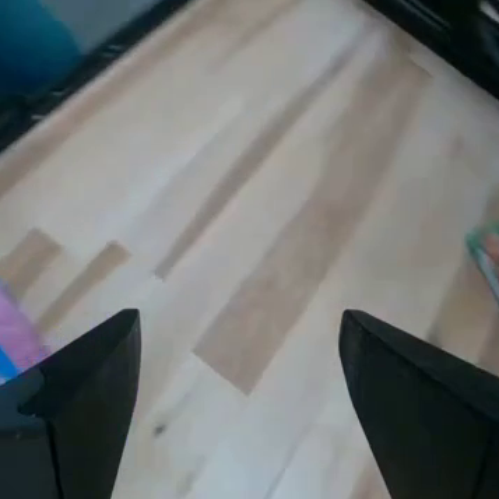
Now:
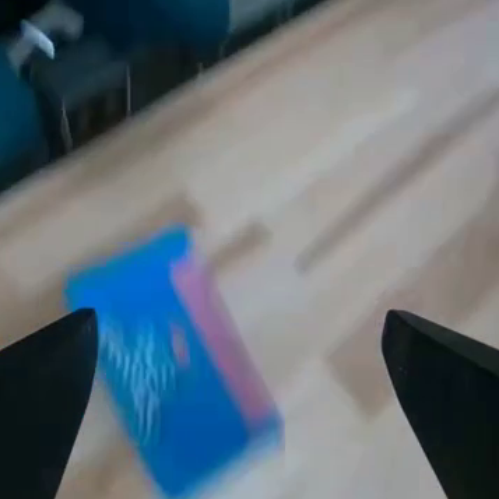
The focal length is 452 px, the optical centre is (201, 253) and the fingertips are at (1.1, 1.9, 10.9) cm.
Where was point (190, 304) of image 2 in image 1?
out of view
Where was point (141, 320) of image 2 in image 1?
out of view
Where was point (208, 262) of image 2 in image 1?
[70, 289]
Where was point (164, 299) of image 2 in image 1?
out of view
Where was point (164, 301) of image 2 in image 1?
out of view
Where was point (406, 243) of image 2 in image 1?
[254, 232]
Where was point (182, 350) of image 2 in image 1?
out of view
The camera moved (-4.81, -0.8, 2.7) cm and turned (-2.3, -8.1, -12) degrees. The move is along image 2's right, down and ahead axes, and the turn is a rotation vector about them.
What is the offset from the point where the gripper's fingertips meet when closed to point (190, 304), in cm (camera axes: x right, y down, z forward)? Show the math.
Match in image 1: out of view, so can't triangulate
Depth ≈ 13.7 cm
Right of the camera = (x - centre x) × depth / focal length = (190 - 201) × 13.7 / 452 = -0.3 cm
Down from the camera = (y - centre y) × depth / focal length = (304 - 253) × 13.7 / 452 = 1.5 cm
From the fingertips = (right, down, depth) - fingertips = (-0.3, 1.5, 13.7) - (1.1, 1.9, 10.9) = (-1.4, -0.4, 2.8) cm
Is that point where the fingertips would close? no
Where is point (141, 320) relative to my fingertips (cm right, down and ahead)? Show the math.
Match in image 1: out of view, so can't triangulate
Depth ≈ 13.3 cm
Right of the camera = (x - centre x) × depth / focal length = (141 - 201) × 13.3 / 452 = -1.8 cm
Down from the camera = (y - centre y) × depth / focal length = (320 - 253) × 13.3 / 452 = 2.0 cm
From the fingertips = (right, down, depth) - fingertips = (-1.8, 2.0, 13.3) - (1.1, 1.9, 10.9) = (-2.9, 0.1, 2.4) cm
Is that point where the fingertips would close? no
